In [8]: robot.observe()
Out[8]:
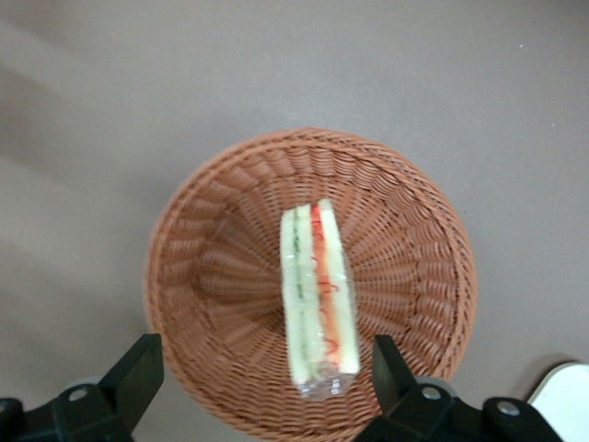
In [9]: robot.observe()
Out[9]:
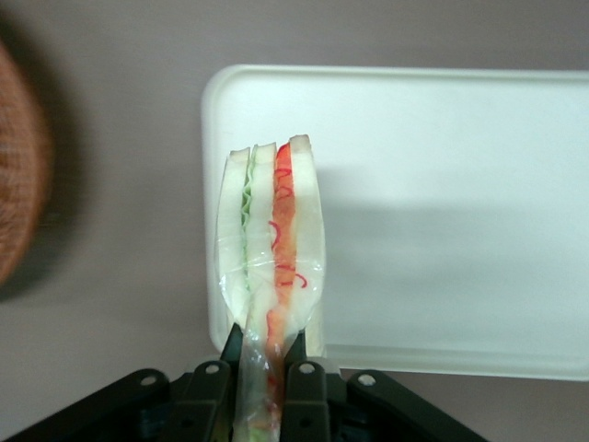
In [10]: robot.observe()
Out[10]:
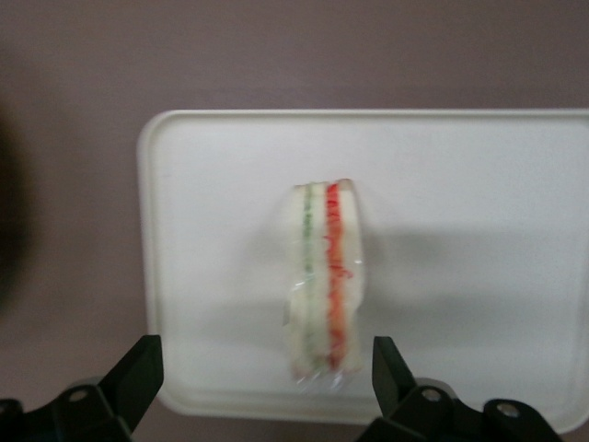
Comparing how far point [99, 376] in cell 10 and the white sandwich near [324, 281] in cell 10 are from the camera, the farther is point [99, 376] in cell 10.
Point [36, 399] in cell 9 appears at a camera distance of 37.7 centimeters.
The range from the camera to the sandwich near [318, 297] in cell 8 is 26.9 centimeters.
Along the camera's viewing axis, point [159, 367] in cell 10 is 14.7 centimeters out.
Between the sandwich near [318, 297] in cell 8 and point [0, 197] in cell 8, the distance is 35.4 centimeters.
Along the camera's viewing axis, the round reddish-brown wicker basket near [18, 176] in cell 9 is 26.9 centimeters out.
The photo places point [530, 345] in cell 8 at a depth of 36.7 centimeters.
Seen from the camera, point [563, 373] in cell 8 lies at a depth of 36.3 centimeters.
